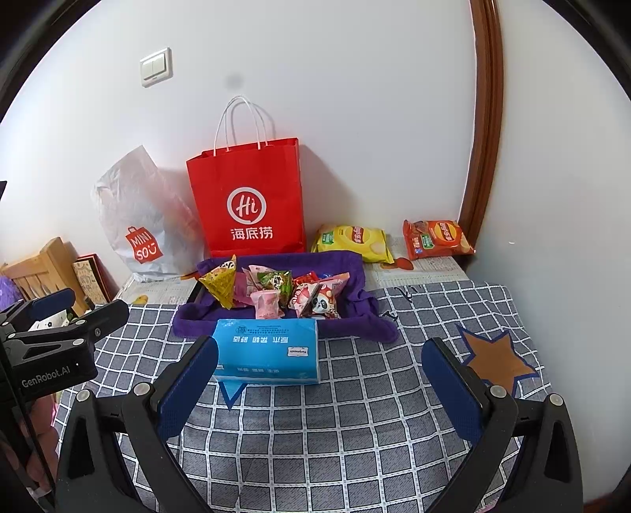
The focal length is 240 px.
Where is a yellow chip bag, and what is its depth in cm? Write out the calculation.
Position in the image: (364, 241)
Edge pixels: (315, 238), (387, 247)
Apparent span = √((387 − 315)² + (247 − 238)²) = 73 px
Actual span ≈ 17.1 cm
Distance = focal length × actual span / apparent span = 240 × 17.1 / 73 = 56.2 cm
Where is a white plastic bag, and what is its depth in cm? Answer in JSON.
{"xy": [148, 223], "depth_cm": 42.5}
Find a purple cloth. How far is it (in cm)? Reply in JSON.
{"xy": [358, 307], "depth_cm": 40.2}
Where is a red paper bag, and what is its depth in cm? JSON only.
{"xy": [246, 188], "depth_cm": 45.2}
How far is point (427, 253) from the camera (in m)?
0.571
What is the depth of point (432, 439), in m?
0.229
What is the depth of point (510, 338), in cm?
34.6
